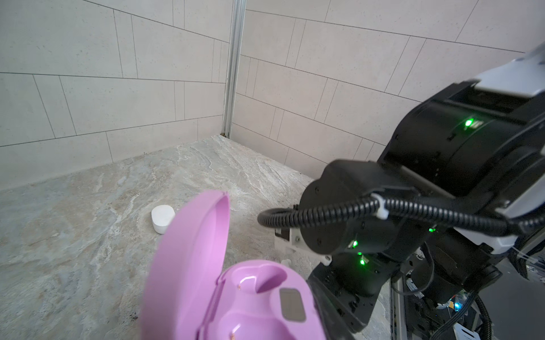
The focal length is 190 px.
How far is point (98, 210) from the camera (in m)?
0.376
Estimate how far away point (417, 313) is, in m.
0.329
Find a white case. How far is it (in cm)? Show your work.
Pixel: (162, 217)
Opposite edges: (153, 228), (168, 205)
Span in the image = sqrt((168 - 153)**2 + (228 - 205)**2) = 27 px
Actual span ~ 5.3 cm
Depth = focal length * actual span / span in the image = 190 * 5.3 / 27 = 37.3 cm
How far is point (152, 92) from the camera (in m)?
0.573
